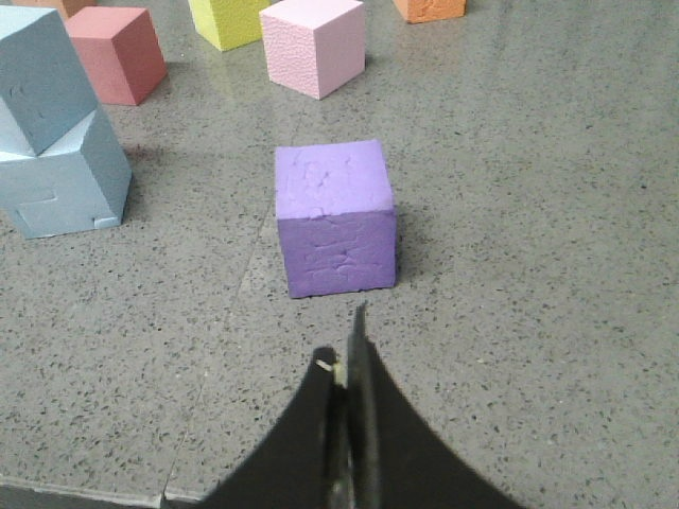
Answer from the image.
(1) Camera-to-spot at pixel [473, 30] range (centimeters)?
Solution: 51.2
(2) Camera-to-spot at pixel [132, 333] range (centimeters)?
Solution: 28.0
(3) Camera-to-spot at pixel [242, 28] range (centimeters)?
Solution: 51.3
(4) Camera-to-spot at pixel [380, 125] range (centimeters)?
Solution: 40.6
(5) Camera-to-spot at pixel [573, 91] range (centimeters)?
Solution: 42.0
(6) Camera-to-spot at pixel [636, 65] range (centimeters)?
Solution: 44.2
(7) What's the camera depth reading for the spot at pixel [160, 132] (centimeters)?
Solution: 42.0
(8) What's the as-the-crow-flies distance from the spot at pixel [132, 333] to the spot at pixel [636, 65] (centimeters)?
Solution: 44.2
